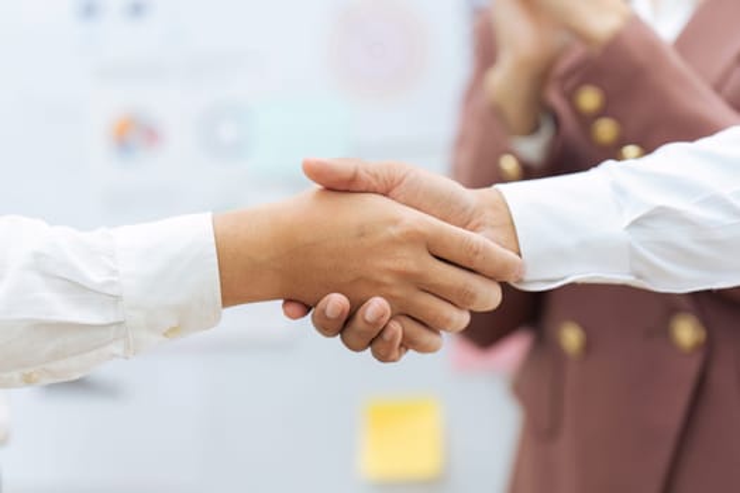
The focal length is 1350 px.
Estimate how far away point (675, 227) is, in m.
0.788
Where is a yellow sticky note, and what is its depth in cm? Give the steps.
Position in the image: (402, 441)
Endpoints: (372, 481), (434, 399)
Span in the image = √((434 − 372)² + (481 − 399)²) = 103 px
Real span ≈ 9.5 cm
Distance = focal length × real span ÷ span in the image = 1350 × 9.5 ÷ 103 = 124.5 cm
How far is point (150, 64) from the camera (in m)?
1.268
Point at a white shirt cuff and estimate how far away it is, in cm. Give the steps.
Position in the image: (168, 279)
Endpoints: (158, 342), (178, 217)
Span in the image = √((178 − 158)² + (342 − 217)²) = 127 px
Real span ≈ 7.6 cm
Distance = focal length × real span ÷ span in the image = 1350 × 7.6 ÷ 127 = 80.8 cm
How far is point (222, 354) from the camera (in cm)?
128.0
